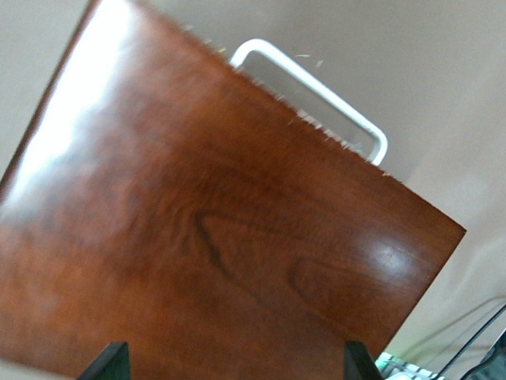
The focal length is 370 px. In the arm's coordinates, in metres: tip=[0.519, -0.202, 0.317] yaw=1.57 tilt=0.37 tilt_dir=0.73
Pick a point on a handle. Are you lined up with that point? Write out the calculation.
Handle: at (258, 45)
Spot straight below the gripper: (206, 246)
Error right in the picture ≈ 0.098 m
Error up in the picture ≈ 0.150 m
Picture right, in the arm's axes = (cos(yaw), sin(yaw)) = (cos(1.57), sin(1.57)) = (0.001, 1.000)
Picture up, in the arm's axes = (-sin(yaw), cos(yaw)) = (-1.000, 0.001)
Move = error right * picture right + error up * picture up = 0.098 * (0.001, 1.000) + 0.150 * (-1.000, 0.001) = (-0.150, 0.098) m
New position = tip + move = (0.519, -0.202) + (-0.150, 0.098) = (0.369, -0.104) m
Distance to move = sqrt((-0.150)^2 + 0.098^2) = 0.179 m
Lined up (within 0.02 m)? 0.179 >= 0.02, so no
